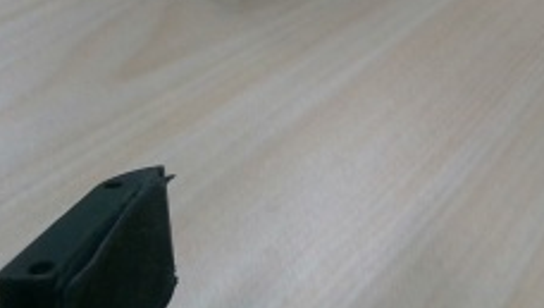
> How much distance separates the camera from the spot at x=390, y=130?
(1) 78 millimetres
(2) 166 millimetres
2
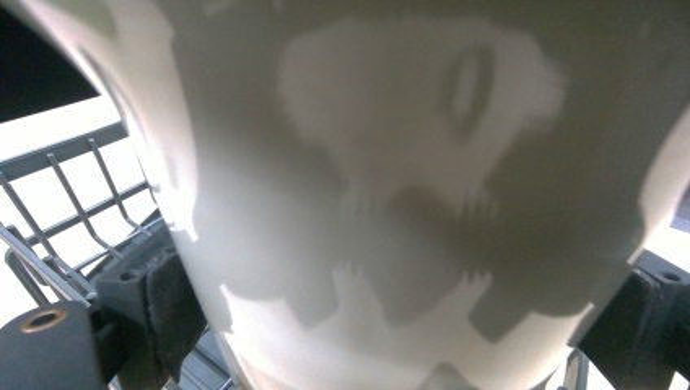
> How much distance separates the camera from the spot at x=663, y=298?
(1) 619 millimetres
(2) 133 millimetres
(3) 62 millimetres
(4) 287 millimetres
3
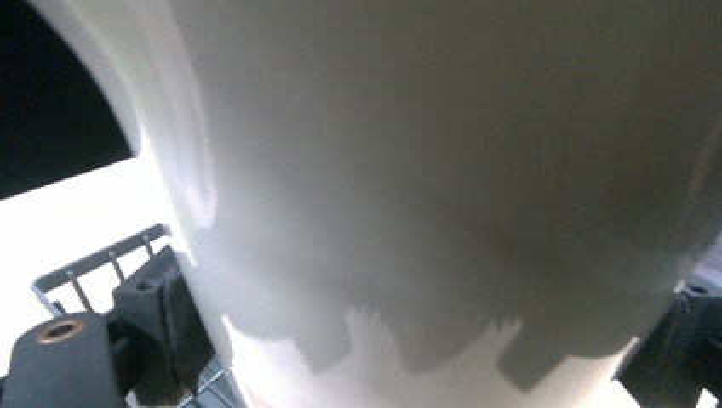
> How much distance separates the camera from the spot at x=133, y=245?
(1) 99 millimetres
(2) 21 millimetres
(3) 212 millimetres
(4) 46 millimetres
3
